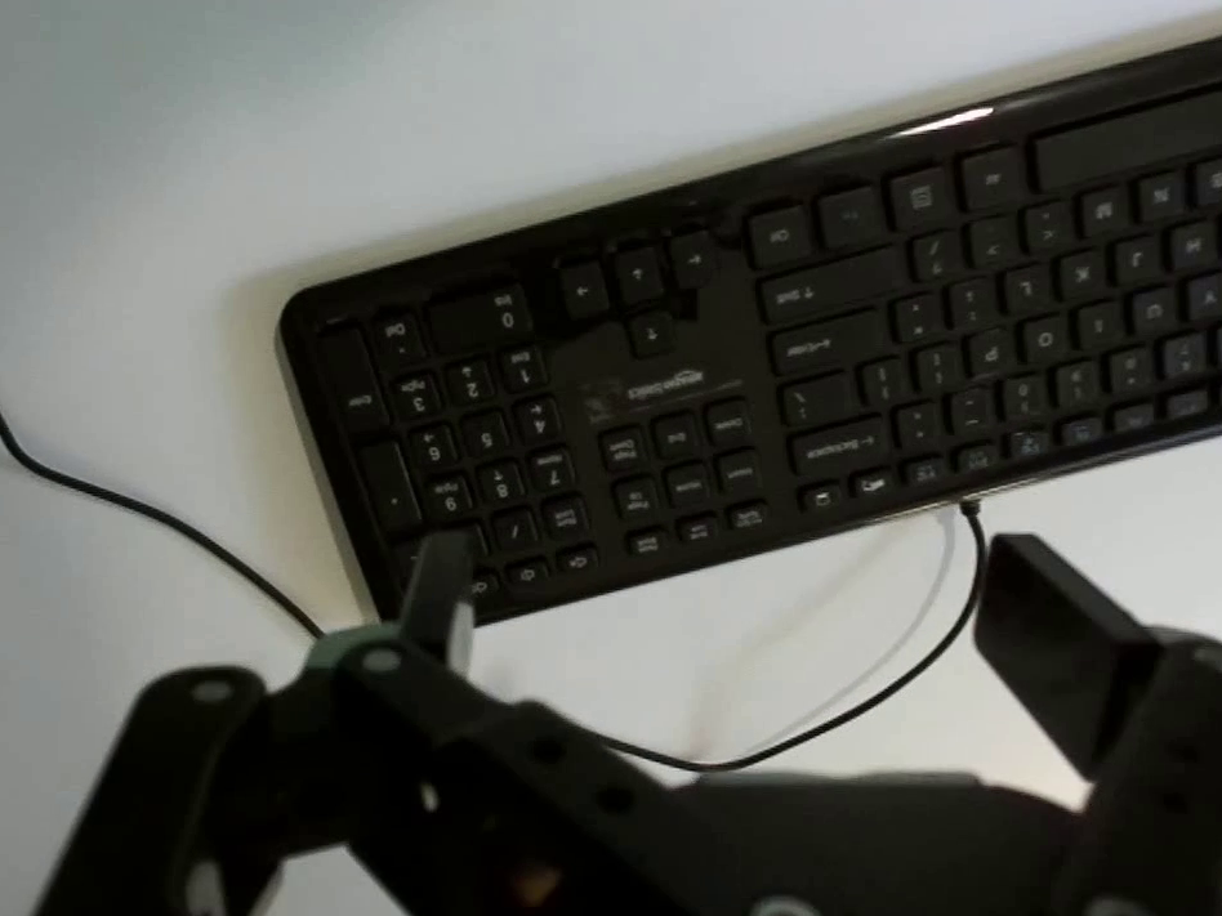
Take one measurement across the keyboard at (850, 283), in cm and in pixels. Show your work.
Actual size ≈ 13.5 cm
Edge pixels: (814, 149), (912, 512)
Size in pixels = √((912 − 814)² + (512 − 149)²) = 376 px
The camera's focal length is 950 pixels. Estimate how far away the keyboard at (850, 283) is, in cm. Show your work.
Distance from the camera = focal length × actual size ÷ size in pixels = 950 × 13.5 ÷ 376 = 34.1 cm
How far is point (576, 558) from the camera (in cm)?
34.3
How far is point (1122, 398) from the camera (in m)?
0.338
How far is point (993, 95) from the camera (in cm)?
31.2
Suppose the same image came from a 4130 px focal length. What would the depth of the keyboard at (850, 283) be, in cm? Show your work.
Distance from the camera = focal length × actual size ÷ size in pixels = 4130 × 13.5 ÷ 376 = 148.3 cm
